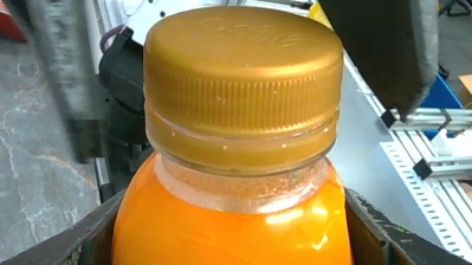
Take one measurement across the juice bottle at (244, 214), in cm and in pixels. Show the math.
Real size: about 5.0 cm
Endpoints: (118, 214), (344, 214)
Size in pixels = 344 - 118 = 226 px
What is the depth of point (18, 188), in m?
0.48
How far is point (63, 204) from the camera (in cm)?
48.9
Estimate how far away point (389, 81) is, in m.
0.09
